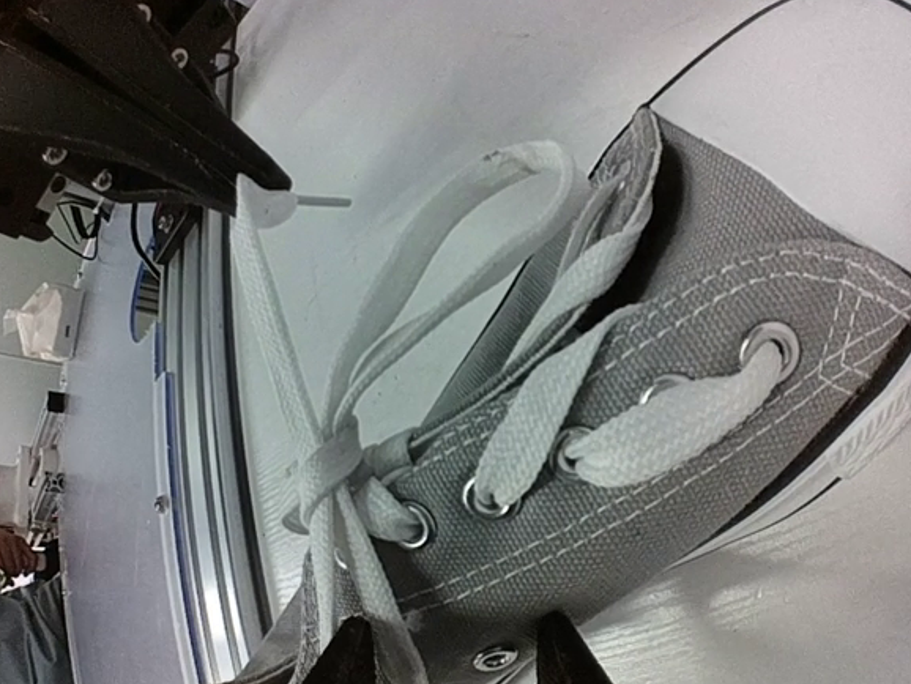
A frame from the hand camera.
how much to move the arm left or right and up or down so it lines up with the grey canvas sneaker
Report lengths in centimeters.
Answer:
right 3.2 centimetres, up 5.6 centimetres
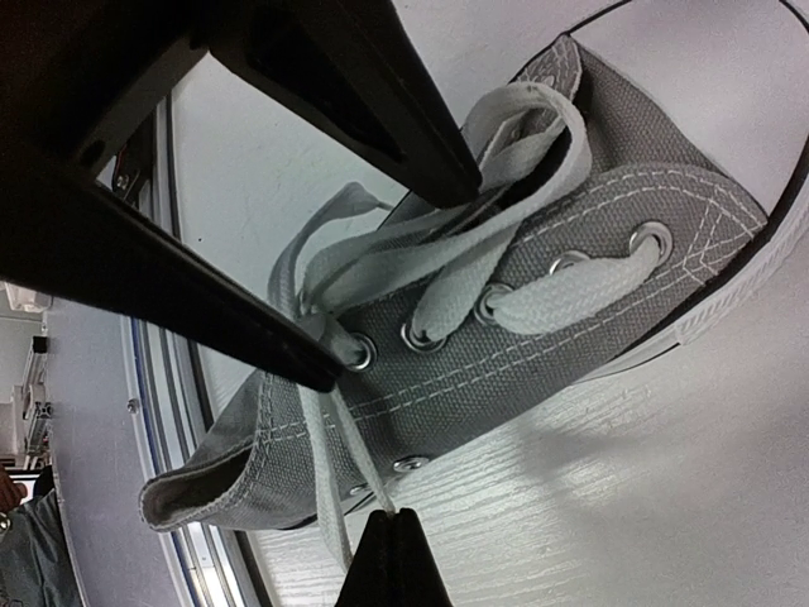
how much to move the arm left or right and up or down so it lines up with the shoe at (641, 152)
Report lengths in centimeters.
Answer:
right 4.4 centimetres, up 8.2 centimetres
